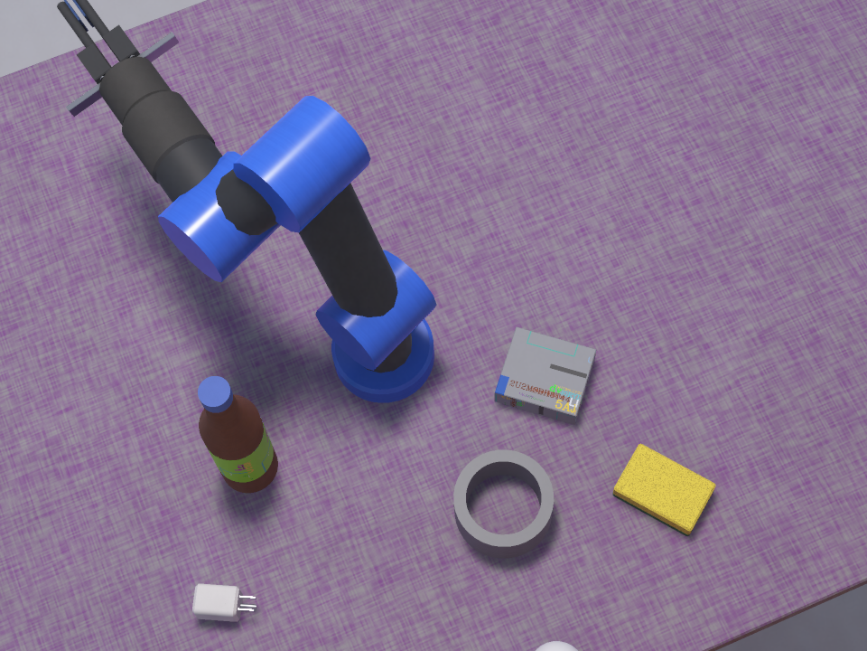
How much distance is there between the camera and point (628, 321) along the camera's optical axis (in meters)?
1.716

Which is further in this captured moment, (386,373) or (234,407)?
(386,373)

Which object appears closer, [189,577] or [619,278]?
[189,577]

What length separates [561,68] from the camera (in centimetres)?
183.6

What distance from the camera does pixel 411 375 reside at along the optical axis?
5.459ft

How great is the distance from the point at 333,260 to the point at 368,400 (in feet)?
0.848

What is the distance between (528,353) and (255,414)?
31.1 cm

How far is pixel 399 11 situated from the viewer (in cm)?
187.2

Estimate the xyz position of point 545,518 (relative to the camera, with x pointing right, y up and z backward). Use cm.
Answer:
(11.2, -19.2, -158.8)

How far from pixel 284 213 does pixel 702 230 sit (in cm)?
56.2

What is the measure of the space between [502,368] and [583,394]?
91mm

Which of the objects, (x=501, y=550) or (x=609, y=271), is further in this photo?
(x=609, y=271)

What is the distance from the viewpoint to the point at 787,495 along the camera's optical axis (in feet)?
5.375

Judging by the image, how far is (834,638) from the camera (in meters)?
2.466

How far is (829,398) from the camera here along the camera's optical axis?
5.498ft

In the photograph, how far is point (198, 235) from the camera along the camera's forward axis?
1.416 metres

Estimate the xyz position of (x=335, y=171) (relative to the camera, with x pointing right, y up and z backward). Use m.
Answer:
(-0.085, 0.133, -1.376)
